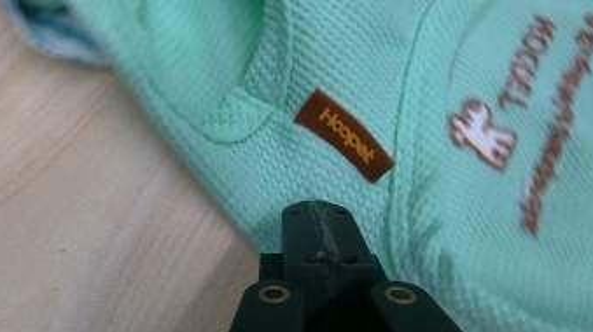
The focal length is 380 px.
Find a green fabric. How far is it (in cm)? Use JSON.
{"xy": [224, 63], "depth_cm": 10.3}
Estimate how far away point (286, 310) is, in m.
0.066
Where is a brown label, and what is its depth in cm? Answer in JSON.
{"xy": [322, 116], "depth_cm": 9.9}
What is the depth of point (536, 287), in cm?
9.9
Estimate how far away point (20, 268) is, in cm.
10.6
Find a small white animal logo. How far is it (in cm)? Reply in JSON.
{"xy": [492, 140], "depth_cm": 10.9}
